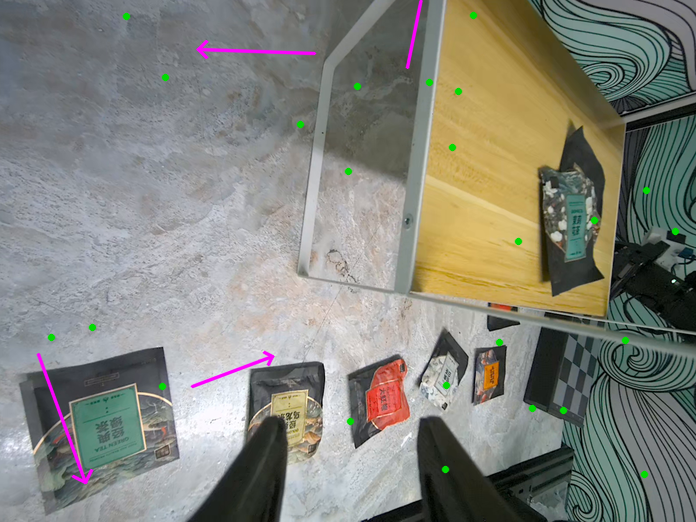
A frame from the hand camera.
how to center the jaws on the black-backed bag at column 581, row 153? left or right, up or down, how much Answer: 19.5 centimeters right, 5.6 centimeters up
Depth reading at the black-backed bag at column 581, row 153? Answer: 24.9 centimeters
